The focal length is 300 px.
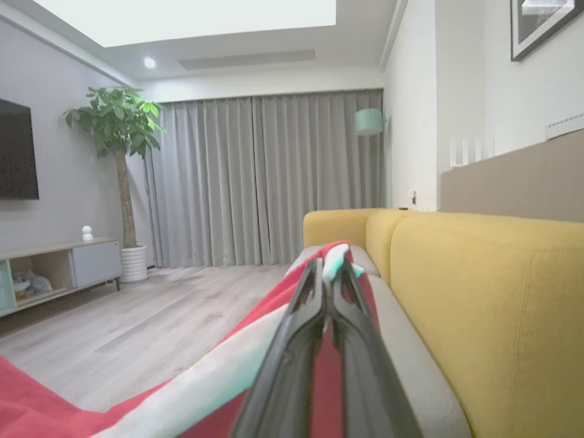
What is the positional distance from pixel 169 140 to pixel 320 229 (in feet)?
7.501

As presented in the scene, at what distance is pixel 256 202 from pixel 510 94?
9.385ft

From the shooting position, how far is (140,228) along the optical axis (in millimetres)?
3785

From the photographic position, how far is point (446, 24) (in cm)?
163.5

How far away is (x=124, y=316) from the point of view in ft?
7.165

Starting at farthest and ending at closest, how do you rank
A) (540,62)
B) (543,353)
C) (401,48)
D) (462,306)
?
(401,48)
(540,62)
(462,306)
(543,353)

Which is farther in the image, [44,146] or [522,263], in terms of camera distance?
[44,146]

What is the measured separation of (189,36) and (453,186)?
270.9 centimetres

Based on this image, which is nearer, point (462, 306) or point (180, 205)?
point (462, 306)

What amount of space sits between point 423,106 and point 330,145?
1.794m

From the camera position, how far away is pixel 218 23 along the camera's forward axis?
2739mm

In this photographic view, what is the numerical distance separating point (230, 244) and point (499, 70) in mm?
3183

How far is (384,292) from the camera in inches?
47.98

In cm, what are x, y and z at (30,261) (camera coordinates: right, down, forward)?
(-203.8, 33.5, 249.8)

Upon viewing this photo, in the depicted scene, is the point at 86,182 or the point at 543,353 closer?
the point at 543,353

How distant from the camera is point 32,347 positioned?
1.746 m

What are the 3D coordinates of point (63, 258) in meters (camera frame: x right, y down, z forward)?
(-1.747, 0.311, 2.449)

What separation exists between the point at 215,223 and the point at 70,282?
65.84 inches

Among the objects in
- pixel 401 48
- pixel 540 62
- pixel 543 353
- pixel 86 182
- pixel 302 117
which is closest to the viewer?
pixel 543 353

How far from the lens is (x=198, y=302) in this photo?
241.6 cm

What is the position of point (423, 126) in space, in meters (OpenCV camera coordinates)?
(0.856, -0.608, 1.935)

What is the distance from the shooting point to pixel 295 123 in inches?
145.40

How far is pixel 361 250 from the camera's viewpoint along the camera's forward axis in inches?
92.94
